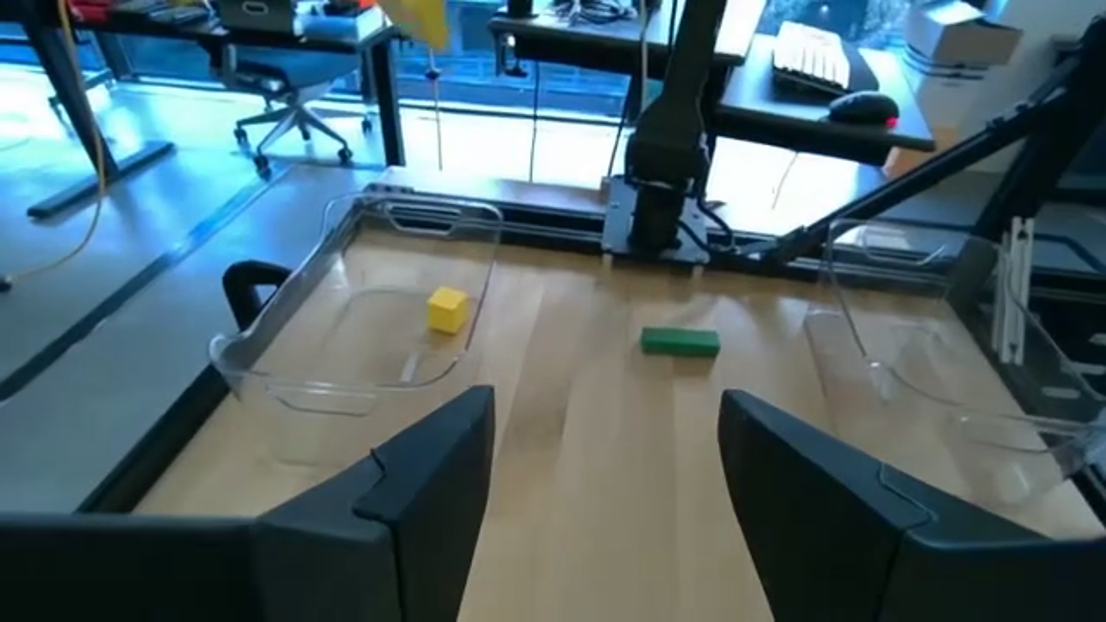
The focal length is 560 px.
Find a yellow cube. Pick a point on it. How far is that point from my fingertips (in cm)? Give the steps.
Where the fingertips would meet: pixel (610, 413), depth ≈ 11.0 cm
Yellow cube: pixel (448, 310), depth ≈ 54.5 cm
Forward = object depth − fingertip depth = 54.5 − 11.0 = 43.5 cm
Right of the fingertips ≈ -11.7 cm
Down from the fingertips ≈ -2.5 cm
Total distance = √(forward² + right² + down²) = √(43.5² + (-11.7)² + (-2.5)²) = 45.1 cm
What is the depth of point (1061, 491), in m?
0.461
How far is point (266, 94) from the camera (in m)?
2.739
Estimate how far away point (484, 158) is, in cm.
278.0
